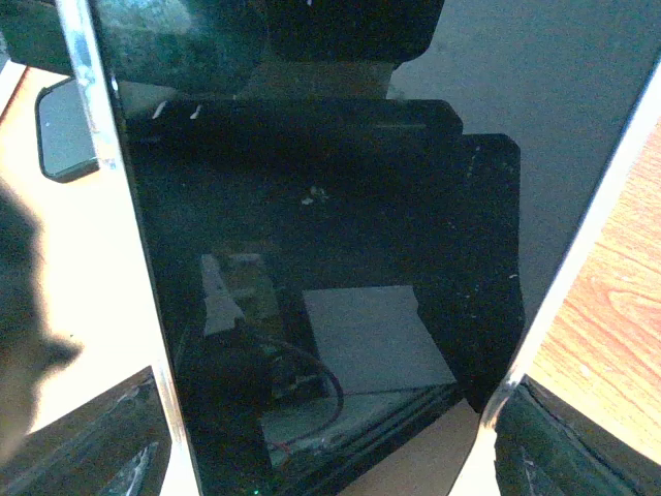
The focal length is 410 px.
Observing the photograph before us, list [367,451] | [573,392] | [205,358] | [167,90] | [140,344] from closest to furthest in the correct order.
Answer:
[167,90] < [205,358] < [367,451] < [573,392] < [140,344]

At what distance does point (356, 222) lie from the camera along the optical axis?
6.9cm

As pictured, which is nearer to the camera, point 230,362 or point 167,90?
point 167,90

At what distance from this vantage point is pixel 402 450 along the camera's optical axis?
101mm

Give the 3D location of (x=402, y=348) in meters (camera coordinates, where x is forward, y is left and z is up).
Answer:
(0.084, -0.015, -0.021)

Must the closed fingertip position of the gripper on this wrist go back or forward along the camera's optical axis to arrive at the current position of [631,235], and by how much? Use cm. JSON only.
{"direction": "forward", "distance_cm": 9.8}

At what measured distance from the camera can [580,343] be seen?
189mm

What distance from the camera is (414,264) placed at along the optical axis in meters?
0.074

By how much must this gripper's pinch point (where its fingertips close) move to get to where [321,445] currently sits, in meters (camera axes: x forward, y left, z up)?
(0.003, 0.004, -0.016)

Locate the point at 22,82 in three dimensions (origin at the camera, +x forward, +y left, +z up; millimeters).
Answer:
(321, 247, 132)

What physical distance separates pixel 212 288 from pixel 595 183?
0.068 m

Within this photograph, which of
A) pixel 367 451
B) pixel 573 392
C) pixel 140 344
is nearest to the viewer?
pixel 367 451

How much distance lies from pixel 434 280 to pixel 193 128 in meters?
0.049

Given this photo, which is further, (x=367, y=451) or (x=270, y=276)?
(x=367, y=451)

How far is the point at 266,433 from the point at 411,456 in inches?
1.50

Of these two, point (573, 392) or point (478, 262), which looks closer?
point (478, 262)

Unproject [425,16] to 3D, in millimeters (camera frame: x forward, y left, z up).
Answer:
(56, -13, 32)

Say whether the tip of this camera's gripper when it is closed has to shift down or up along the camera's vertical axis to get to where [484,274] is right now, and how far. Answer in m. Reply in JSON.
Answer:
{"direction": "up", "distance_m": 0.027}

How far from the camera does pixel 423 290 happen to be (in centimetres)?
7.7

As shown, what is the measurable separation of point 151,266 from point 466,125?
0.056 meters

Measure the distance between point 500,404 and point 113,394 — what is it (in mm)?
82

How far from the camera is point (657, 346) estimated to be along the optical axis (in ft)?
0.595

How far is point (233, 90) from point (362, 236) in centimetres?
3.1

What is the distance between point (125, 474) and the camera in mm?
77

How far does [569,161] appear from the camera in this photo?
0.065 metres

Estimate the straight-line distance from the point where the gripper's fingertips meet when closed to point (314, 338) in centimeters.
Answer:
2.0

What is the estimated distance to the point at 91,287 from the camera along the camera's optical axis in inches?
10.40
